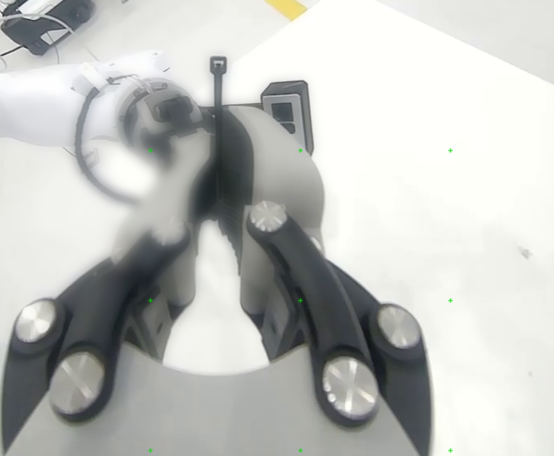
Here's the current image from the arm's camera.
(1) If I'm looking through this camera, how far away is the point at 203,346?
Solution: 48.8 cm
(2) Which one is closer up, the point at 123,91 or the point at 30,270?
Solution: the point at 123,91
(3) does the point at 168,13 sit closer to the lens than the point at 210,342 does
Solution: nope
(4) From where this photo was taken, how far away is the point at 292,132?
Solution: 28.6 cm
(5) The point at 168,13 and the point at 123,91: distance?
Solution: 215.4 cm
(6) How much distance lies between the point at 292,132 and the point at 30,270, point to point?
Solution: 178.8 cm
